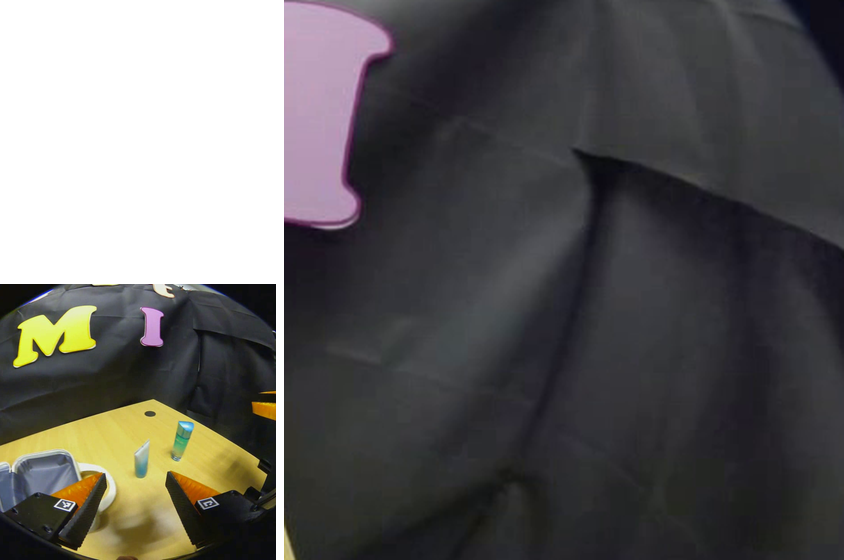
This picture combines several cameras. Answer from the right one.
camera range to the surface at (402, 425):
812 mm
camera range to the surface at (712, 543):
765 mm
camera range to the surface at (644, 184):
949 mm
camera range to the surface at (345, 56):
689 mm
